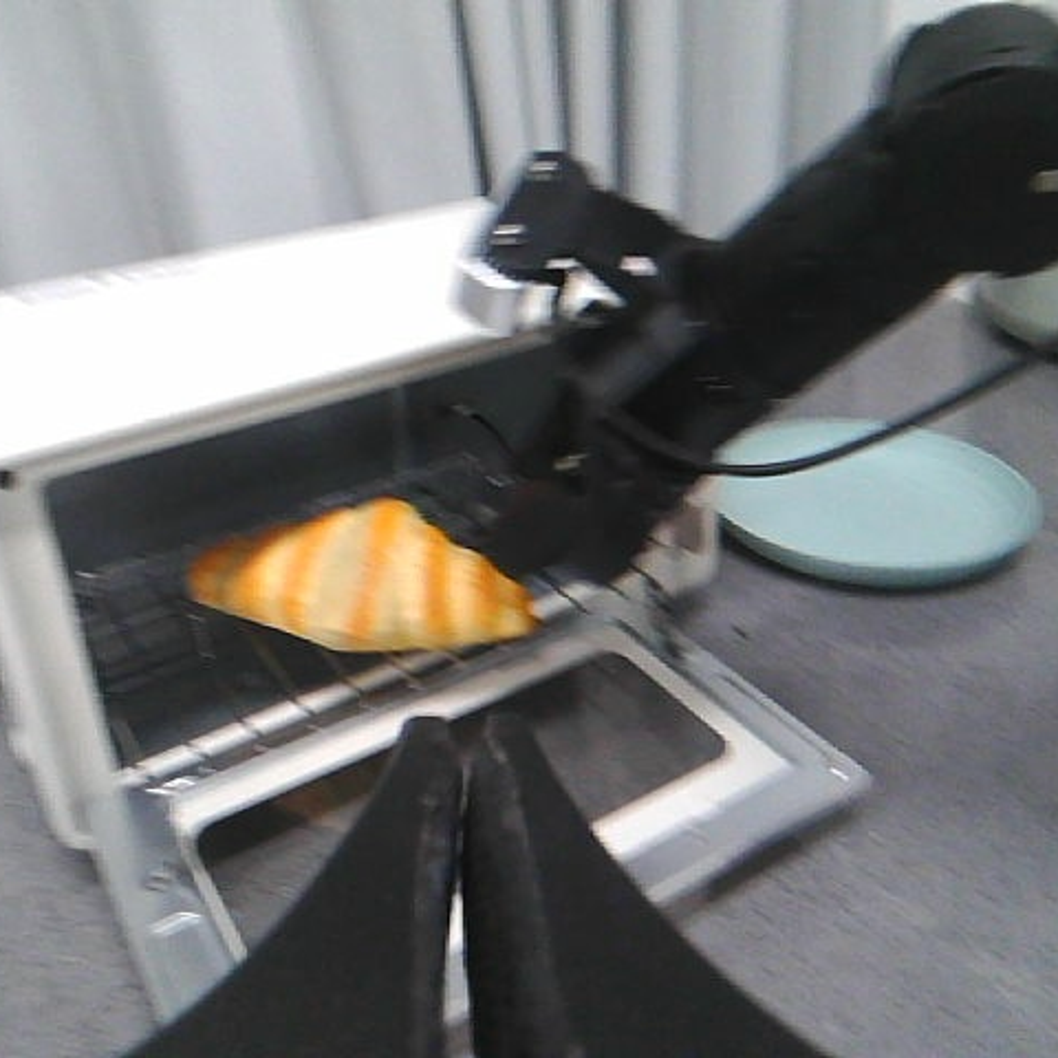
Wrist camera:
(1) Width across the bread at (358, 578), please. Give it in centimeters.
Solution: 6.5
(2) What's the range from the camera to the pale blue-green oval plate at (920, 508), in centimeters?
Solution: 70.6
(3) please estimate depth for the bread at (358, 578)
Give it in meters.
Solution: 0.452
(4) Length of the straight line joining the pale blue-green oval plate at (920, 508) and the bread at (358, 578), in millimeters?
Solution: 424
